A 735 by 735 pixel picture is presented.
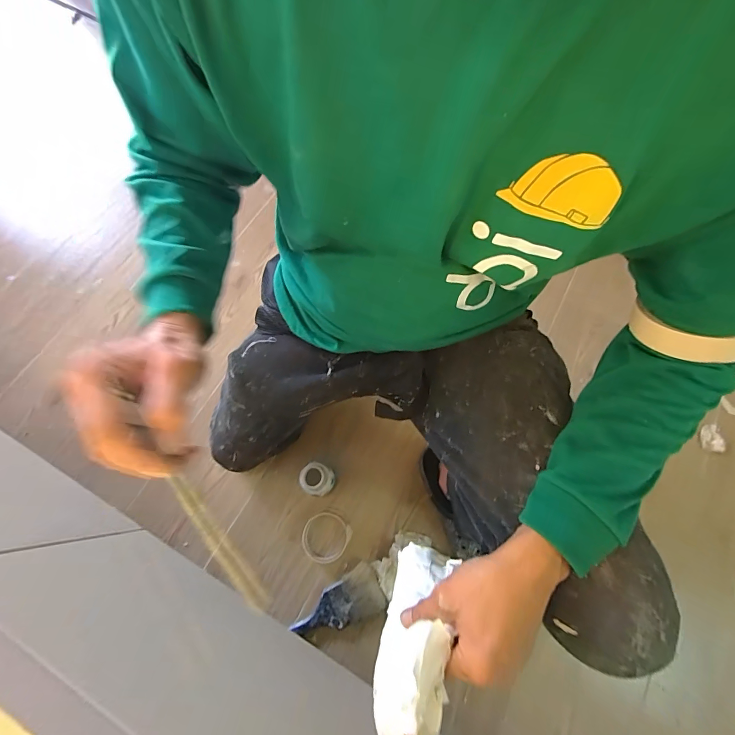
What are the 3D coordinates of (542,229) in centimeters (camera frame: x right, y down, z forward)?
(11.4, -9.1, 24.1)

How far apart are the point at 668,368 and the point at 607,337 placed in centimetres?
66.0

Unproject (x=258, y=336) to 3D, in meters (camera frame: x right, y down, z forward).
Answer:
(-0.168, -0.047, 0.565)

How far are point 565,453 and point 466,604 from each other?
14.9 cm

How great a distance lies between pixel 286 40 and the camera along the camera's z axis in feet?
0.624

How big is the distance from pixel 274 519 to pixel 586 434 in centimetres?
63.3

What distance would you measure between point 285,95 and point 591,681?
0.977 m

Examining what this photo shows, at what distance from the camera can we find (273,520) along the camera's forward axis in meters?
0.752

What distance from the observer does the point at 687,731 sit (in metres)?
0.666

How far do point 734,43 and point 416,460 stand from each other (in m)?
0.722

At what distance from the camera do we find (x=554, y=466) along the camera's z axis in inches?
12.61

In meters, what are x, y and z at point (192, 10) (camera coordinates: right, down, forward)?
(-0.094, -0.190, 0.196)

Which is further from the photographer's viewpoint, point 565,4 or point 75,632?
point 75,632

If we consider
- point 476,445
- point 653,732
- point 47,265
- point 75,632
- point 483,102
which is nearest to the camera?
point 483,102

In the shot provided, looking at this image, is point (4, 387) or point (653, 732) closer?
point (653, 732)

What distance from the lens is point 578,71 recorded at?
0.501 ft

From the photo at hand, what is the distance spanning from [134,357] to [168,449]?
0.212 ft

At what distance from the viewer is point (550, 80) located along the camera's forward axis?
0.160 m

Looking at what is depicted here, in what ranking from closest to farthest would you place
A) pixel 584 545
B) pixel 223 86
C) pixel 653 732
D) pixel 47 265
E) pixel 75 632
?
1. pixel 223 86
2. pixel 584 545
3. pixel 75 632
4. pixel 653 732
5. pixel 47 265

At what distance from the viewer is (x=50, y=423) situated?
2.613 ft

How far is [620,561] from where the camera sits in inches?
12.15

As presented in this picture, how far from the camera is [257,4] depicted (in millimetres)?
184

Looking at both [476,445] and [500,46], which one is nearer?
[500,46]
